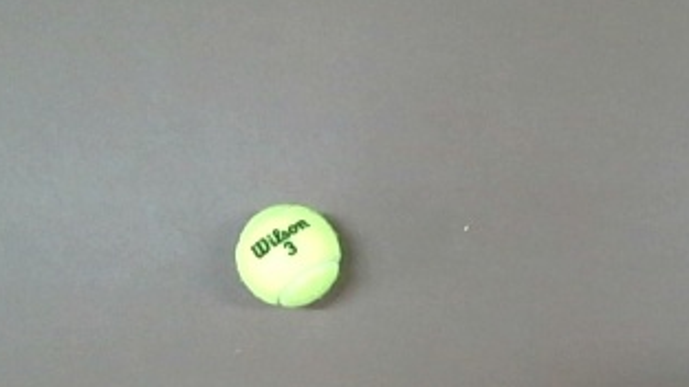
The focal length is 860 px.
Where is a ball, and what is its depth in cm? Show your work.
Position in the image: (289, 247)
Opposite edges: (236, 256), (340, 256)
Size in pixels = 340 − 236 = 104 px
True size ≈ 6.7 cm
Depth = focal length × true size ÷ size in pixels = 860 × 6.7 ÷ 104 = 55.4 cm
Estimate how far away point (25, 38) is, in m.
0.601
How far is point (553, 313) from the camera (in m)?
0.612
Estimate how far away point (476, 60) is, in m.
0.604
